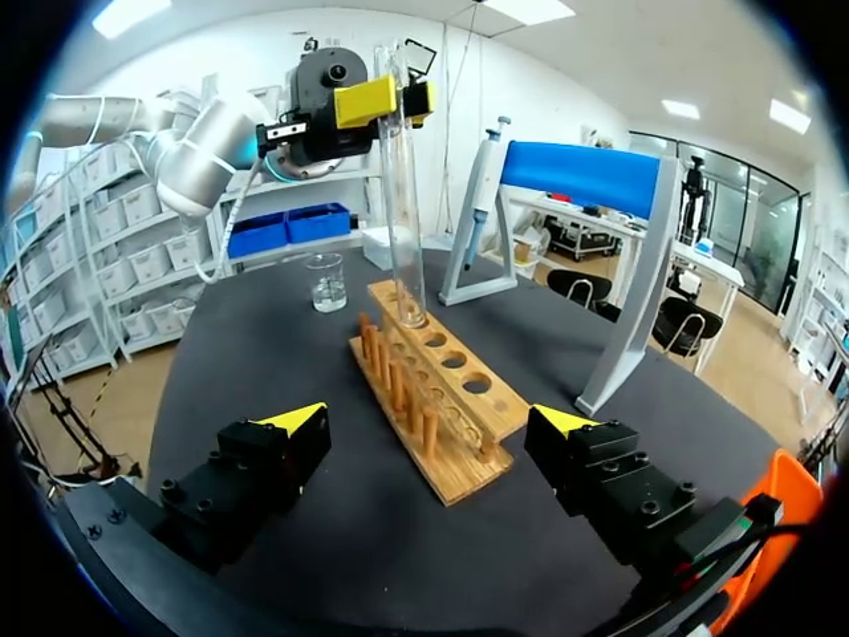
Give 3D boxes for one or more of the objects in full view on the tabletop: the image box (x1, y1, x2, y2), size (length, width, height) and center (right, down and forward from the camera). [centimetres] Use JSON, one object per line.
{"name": "wooden test tube rack", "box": [350, 280, 528, 506], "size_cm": [22.8, 11.0, 8.6], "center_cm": [0.8, 4.9, 26.9]}

